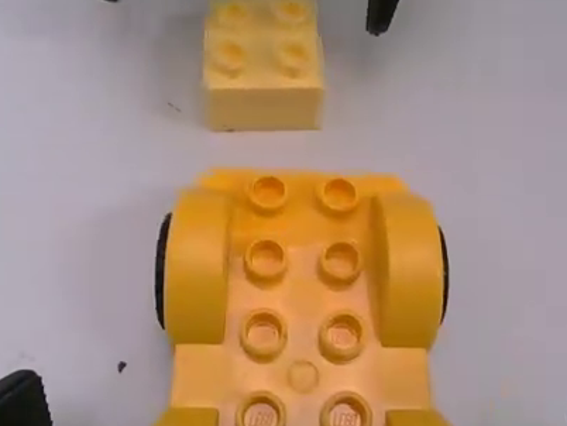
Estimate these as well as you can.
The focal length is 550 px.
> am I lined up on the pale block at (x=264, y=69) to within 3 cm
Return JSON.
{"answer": false}
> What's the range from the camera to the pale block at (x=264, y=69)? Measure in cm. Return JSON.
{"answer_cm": 14.7}
